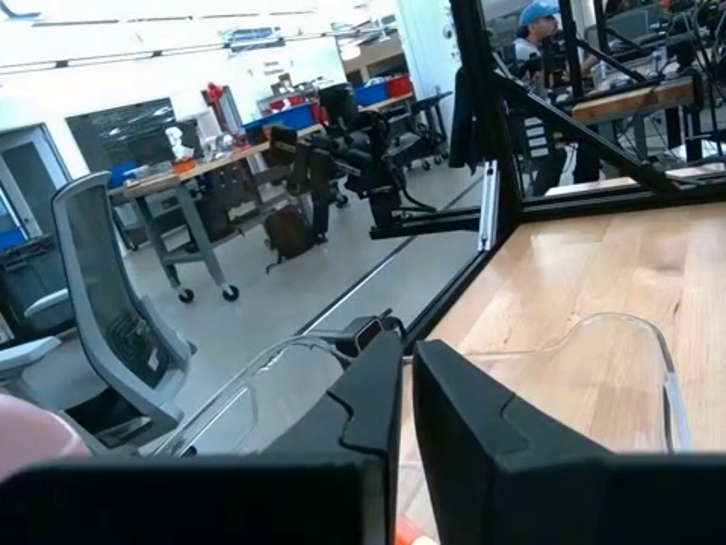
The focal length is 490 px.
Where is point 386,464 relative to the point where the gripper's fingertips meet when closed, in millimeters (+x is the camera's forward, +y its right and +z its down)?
(-50, -8, 6)

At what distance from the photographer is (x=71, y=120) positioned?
4705mm

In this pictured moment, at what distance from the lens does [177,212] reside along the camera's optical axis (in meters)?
3.905

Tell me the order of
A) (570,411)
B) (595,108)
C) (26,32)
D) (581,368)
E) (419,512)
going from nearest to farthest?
(419,512) → (570,411) → (581,368) → (595,108) → (26,32)

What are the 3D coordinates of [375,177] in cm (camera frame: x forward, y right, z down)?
(92.0, 2.4, -17.7)

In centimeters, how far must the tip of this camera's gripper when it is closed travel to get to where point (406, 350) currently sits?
41.0

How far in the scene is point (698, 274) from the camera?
0.482 metres

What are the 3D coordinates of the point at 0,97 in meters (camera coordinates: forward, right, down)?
(4.437, -3.300, -1.590)

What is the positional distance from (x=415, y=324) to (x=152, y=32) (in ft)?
18.196

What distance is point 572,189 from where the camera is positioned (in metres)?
0.812

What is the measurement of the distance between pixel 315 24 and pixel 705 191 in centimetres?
561.0

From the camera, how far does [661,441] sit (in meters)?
0.308

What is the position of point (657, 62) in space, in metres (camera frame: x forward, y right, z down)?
(1.964, 1.189, -0.846)

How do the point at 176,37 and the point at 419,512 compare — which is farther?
the point at 176,37

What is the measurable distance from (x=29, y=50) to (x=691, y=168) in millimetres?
5565

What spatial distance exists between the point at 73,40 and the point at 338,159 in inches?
200.41

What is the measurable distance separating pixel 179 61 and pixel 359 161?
500.8 cm

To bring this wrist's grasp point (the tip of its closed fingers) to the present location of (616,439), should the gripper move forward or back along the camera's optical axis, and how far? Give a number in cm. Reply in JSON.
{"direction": "forward", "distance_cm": 21.1}

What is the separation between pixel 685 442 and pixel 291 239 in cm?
413.9

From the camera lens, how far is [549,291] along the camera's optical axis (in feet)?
1.793

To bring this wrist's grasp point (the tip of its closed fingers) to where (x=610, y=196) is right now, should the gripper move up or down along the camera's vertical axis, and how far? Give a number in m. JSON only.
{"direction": "up", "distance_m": 0.130}

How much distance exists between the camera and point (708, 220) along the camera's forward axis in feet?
1.936

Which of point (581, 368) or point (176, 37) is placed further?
point (176, 37)

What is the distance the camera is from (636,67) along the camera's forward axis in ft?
6.729

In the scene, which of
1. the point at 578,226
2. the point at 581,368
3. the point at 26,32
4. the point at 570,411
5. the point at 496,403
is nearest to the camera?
the point at 496,403

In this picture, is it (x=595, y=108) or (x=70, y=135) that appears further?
(x=70, y=135)

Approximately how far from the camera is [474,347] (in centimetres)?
48.5
